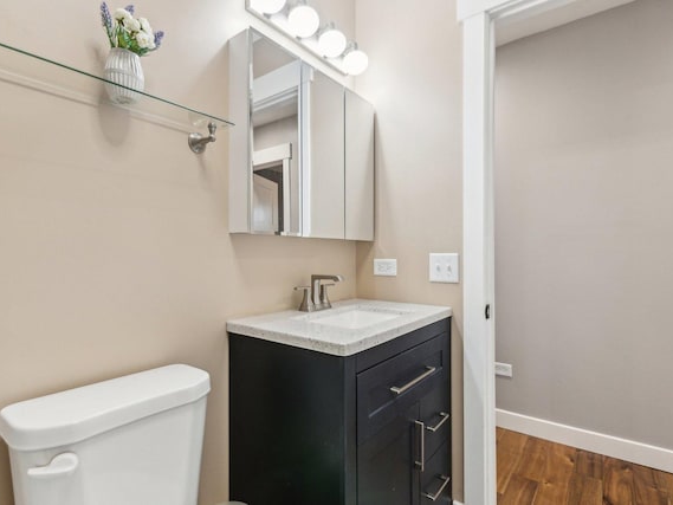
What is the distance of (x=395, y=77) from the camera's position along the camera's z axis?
1.76 metres

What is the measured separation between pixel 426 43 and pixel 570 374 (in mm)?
2011

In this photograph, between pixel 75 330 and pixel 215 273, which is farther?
pixel 215 273

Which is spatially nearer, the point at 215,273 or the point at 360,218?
the point at 215,273

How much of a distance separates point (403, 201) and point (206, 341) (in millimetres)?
1062

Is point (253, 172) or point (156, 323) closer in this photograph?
point (156, 323)

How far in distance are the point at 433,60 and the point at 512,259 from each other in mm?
1378

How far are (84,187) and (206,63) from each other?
0.59m

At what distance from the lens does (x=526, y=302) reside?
7.80 ft

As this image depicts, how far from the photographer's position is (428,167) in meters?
1.66

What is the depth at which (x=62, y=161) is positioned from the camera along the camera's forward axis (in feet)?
2.81

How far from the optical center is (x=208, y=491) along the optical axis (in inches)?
45.9

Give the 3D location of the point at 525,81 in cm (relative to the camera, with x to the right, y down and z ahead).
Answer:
(119, -108, 238)

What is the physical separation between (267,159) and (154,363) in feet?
2.49

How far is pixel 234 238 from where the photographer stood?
1276 millimetres

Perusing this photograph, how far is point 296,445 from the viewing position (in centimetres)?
104

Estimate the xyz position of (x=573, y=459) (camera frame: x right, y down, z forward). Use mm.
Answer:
(1297, 1139, 2086)

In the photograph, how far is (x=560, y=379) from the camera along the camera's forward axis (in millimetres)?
2273

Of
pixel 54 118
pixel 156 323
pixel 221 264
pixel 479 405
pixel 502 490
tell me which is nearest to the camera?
pixel 54 118

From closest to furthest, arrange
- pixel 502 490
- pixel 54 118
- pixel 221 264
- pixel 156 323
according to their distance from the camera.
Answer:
pixel 54 118
pixel 156 323
pixel 221 264
pixel 502 490

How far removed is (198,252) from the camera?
1.16 m

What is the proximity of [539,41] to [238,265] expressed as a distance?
234 centimetres

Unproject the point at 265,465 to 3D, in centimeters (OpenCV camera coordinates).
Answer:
(-22, 66, 112)
